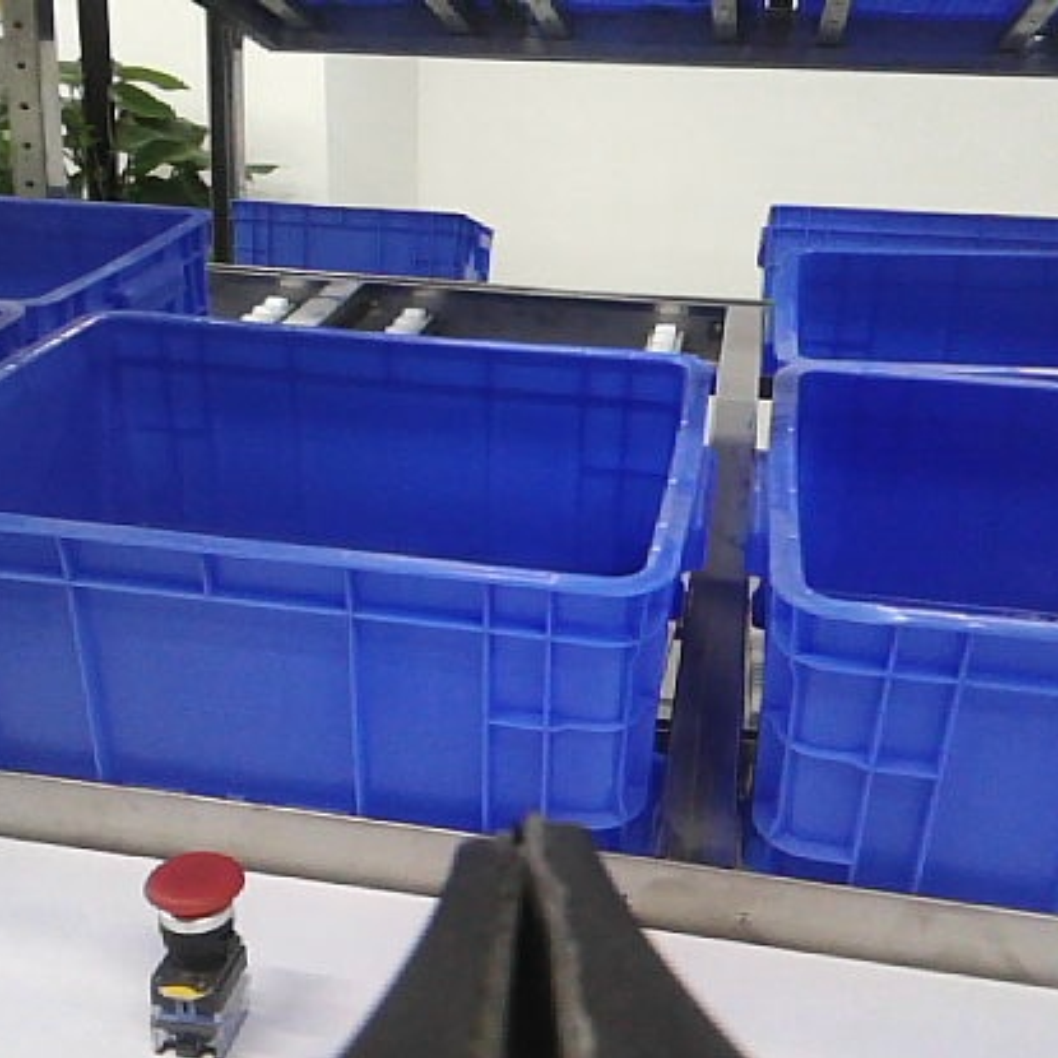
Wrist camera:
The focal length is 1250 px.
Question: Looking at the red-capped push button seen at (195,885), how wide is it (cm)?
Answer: 3.6 centimetres

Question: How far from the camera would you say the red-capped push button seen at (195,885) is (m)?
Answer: 0.493 metres

